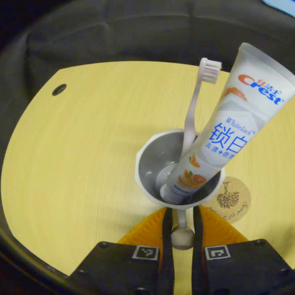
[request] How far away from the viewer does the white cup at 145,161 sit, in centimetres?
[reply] 12.9
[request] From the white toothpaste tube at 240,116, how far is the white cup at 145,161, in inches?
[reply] 3.5
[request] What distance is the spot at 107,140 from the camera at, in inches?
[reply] 11.3
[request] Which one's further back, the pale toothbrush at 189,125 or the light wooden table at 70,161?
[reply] light wooden table
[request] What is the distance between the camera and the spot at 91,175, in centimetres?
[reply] 25.6
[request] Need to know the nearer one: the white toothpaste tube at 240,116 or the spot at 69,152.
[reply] white toothpaste tube at 240,116
